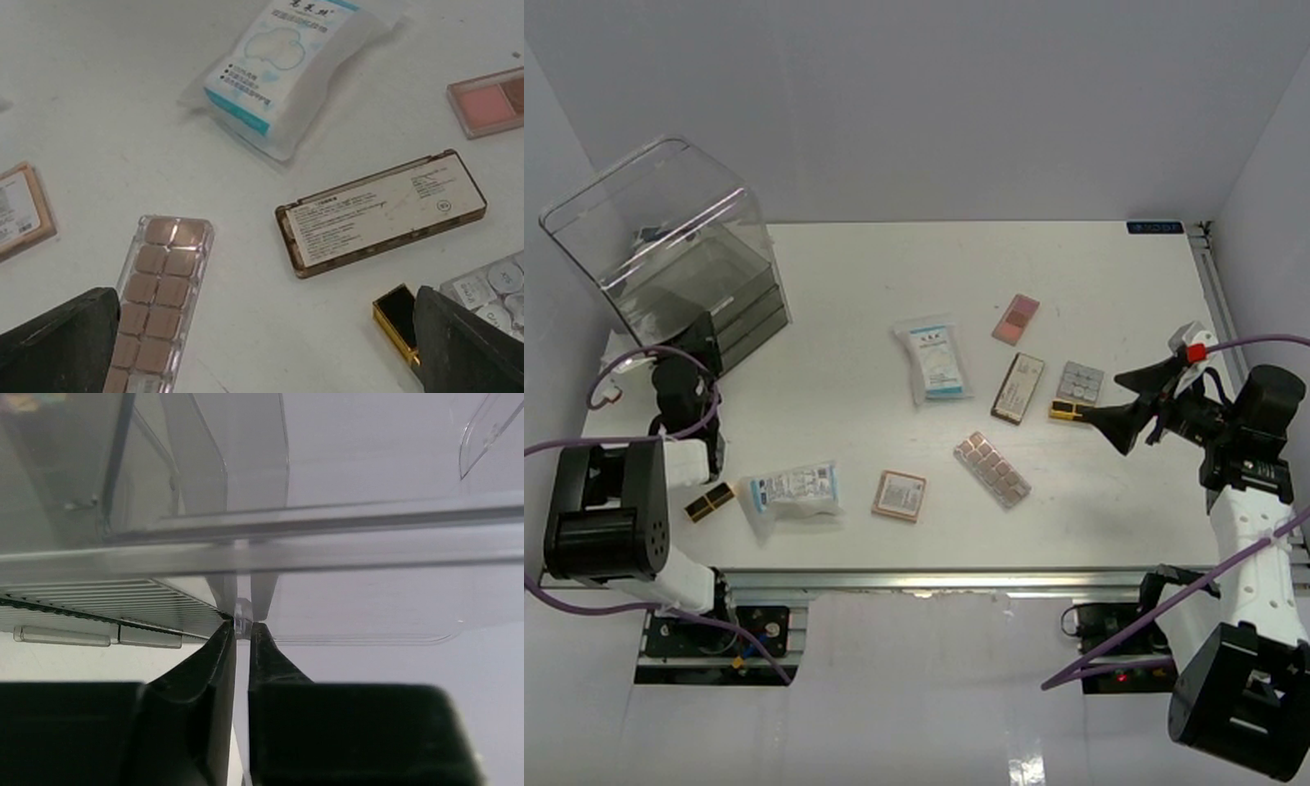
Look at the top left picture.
Input: I need to center on the makeup near (381, 215). Shift left or right?
Output: From what I can see, right.
Input: Would the hand remain short of the makeup near (381, 215) following a 10 cm forward move along its axis? Reply YES or NO.
Output: YES
